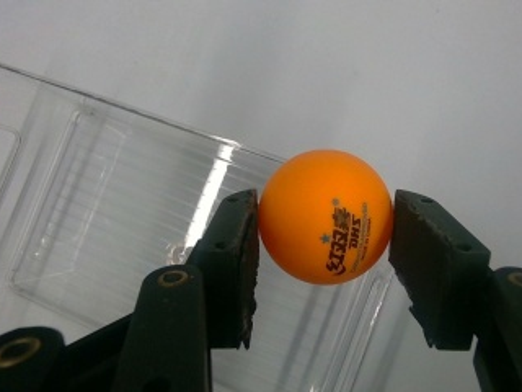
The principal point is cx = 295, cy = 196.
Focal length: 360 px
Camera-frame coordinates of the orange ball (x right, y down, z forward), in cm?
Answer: (0.7, 0.2, 7.8)
